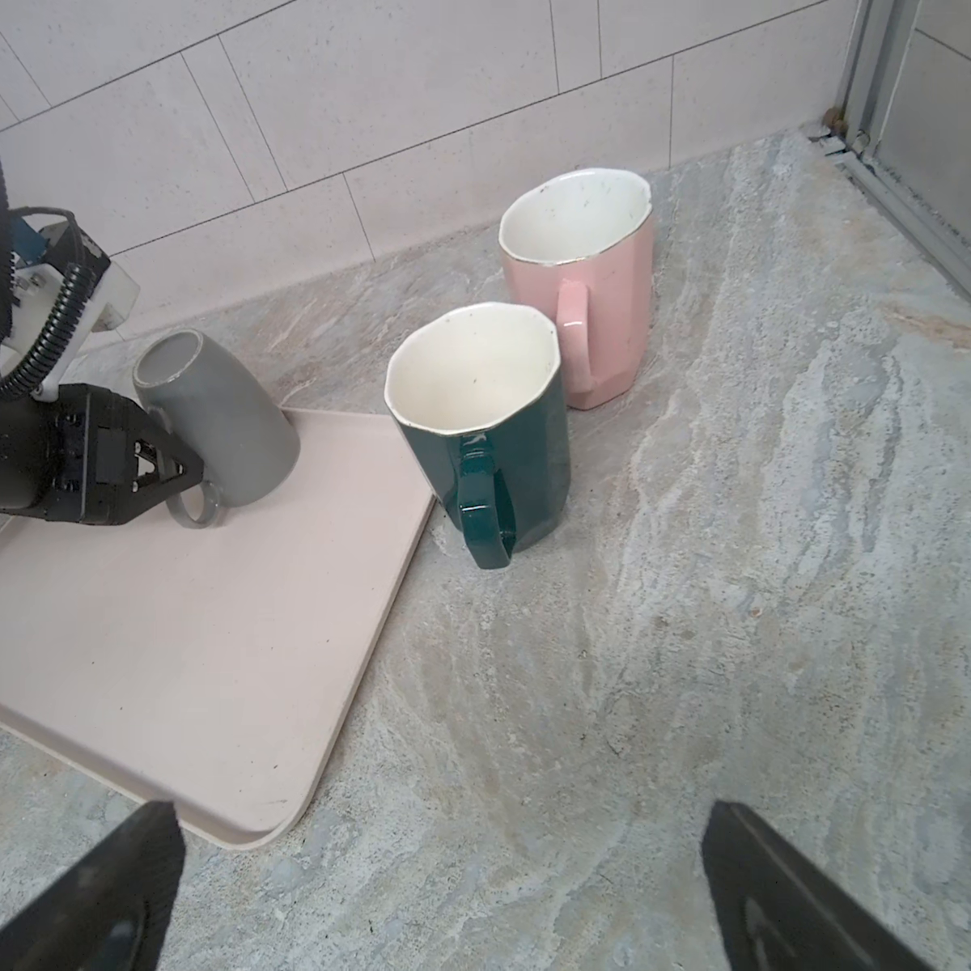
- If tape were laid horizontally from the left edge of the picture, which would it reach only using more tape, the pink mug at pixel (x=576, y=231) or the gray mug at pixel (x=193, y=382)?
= the pink mug
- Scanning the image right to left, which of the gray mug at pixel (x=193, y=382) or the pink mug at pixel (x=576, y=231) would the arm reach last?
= the gray mug
